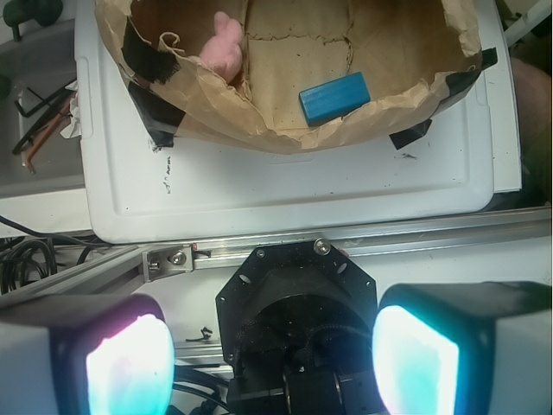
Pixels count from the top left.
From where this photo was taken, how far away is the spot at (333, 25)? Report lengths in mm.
roughly 249 mm
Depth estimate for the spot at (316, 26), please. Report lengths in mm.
roughly 249 mm
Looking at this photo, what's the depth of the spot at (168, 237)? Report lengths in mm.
roughly 271 mm
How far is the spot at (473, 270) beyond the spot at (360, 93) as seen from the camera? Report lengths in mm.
roughly 39 mm
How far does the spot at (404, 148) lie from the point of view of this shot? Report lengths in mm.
roughly 262 mm
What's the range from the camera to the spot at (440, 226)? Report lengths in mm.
roughly 265 mm
